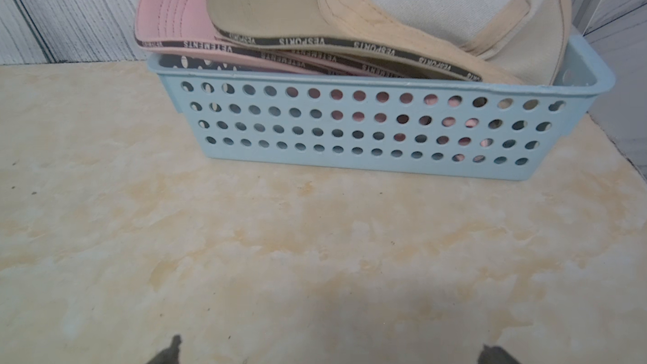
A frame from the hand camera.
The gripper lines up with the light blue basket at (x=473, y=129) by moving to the right.
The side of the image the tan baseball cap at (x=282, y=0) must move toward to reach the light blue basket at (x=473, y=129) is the right.
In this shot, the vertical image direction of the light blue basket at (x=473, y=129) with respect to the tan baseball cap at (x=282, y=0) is down.
